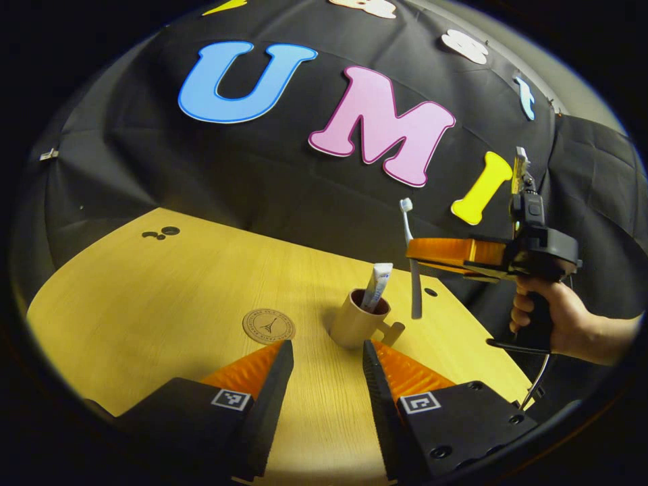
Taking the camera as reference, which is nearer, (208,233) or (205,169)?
(205,169)

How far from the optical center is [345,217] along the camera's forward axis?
630 millimetres

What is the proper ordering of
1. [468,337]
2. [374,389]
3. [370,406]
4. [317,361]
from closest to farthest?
[374,389]
[370,406]
[317,361]
[468,337]

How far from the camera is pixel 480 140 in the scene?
19.06 inches

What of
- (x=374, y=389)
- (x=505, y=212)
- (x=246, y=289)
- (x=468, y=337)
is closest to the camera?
(x=374, y=389)

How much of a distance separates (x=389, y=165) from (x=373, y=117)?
156 millimetres

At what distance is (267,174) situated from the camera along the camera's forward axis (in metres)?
0.536

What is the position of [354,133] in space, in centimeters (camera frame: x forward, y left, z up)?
(48.2, -7.4, 31.8)

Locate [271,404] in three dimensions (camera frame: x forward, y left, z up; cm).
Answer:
(7.1, 2.6, -8.4)

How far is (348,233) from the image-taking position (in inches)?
26.06

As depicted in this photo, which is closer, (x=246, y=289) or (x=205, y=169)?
(x=246, y=289)

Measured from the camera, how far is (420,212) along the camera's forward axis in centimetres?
62.5

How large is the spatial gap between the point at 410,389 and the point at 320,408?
0.743 feet

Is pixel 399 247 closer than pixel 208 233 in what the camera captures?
No

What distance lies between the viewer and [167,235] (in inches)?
18.37

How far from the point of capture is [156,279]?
0.326m

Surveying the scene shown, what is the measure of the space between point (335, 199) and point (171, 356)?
1.830ft

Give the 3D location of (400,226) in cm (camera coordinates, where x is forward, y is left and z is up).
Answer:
(65.2, -24.2, 6.1)

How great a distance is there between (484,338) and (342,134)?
2.630ft

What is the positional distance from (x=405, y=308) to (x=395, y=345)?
171 millimetres

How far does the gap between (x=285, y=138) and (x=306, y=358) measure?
0.539 metres

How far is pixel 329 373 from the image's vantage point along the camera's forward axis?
11.11 inches

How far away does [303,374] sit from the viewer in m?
0.267
